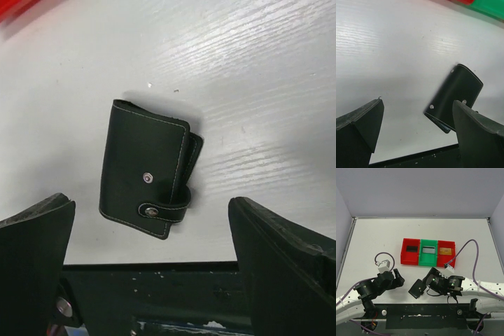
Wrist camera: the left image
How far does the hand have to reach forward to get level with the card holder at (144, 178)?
about 6.8 cm

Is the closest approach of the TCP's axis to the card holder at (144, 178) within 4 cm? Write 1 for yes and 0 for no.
0

